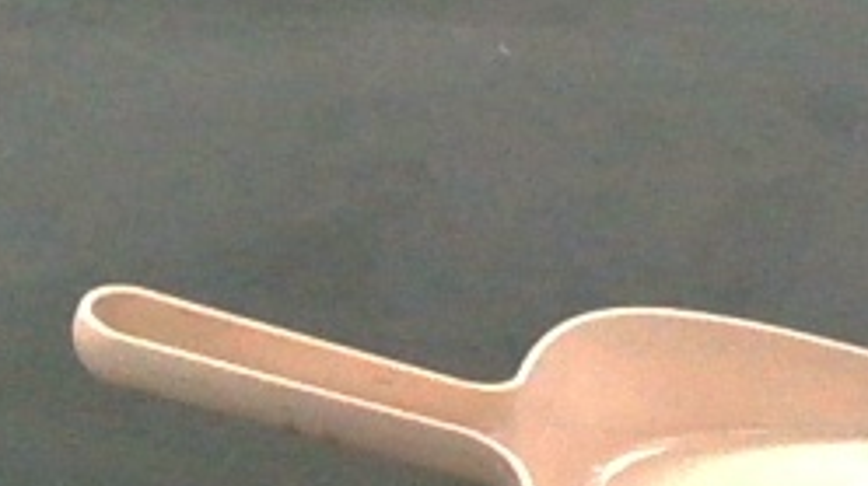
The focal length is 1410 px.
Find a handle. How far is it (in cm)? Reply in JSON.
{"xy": [190, 354], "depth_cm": 37.3}
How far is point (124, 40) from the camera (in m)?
1.028
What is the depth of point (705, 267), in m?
0.688
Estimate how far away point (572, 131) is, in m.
0.859
